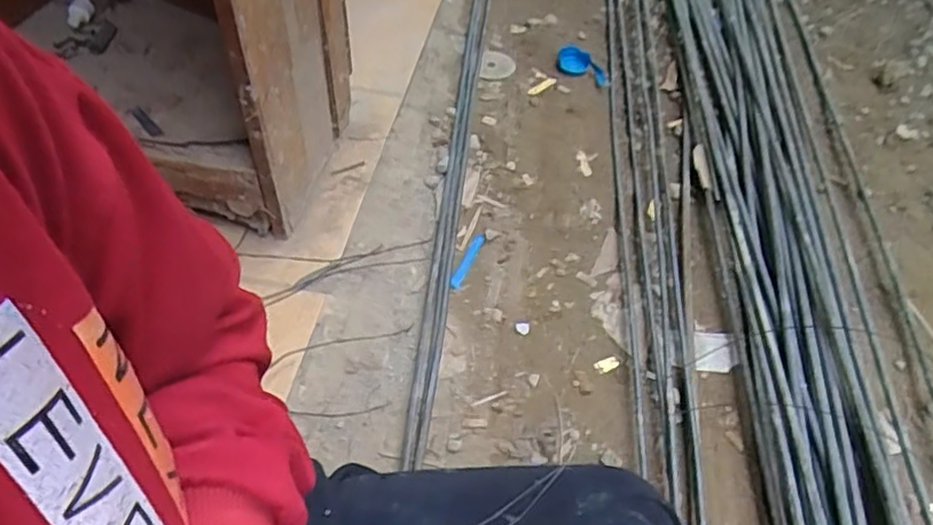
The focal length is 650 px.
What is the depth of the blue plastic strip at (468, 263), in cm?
85.1
